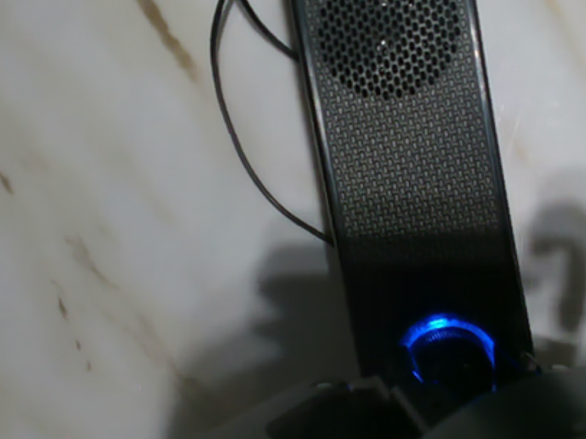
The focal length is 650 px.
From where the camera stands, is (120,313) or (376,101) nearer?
(376,101)

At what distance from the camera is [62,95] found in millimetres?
283

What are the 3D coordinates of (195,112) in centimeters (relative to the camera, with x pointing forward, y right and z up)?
(27.7, -4.1, 4.5)

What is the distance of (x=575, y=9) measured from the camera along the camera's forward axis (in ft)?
0.84

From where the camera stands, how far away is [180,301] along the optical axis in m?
0.28

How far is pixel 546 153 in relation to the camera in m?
0.26

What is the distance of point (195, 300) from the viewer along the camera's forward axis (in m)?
0.28

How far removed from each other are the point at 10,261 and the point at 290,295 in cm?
12.1

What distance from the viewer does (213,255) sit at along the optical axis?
0.28 m

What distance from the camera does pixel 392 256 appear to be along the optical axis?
214 mm

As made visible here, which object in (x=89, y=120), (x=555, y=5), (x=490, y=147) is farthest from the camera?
(x=89, y=120)

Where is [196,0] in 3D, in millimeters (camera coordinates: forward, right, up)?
(274, -39, 90)

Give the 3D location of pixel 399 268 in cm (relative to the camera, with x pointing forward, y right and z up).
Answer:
(21.4, 3.5, -1.6)

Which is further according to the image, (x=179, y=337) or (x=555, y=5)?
(x=179, y=337)

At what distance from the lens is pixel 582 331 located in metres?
0.27

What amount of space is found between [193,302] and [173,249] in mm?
24

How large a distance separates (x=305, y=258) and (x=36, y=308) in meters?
0.12

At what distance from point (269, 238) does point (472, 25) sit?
0.397ft

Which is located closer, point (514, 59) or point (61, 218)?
point (514, 59)

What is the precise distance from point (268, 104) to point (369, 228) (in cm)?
8.6

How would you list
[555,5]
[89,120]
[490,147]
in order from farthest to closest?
[89,120] → [555,5] → [490,147]

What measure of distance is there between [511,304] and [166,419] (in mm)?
160

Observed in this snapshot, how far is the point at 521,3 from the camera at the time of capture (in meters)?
0.26
